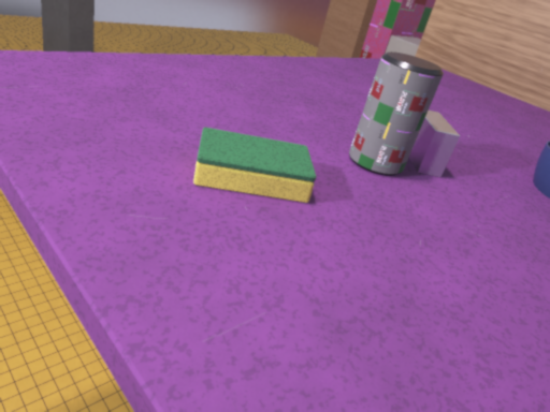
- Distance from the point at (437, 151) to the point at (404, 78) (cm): 11.4 cm
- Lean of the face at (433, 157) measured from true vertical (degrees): 0°
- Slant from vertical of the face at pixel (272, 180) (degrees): 2°
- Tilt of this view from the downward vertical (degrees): 59°
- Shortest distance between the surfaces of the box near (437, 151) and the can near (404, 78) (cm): 2.0 cm
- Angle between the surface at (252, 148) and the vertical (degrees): 90°
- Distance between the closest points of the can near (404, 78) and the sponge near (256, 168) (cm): 7.8 cm
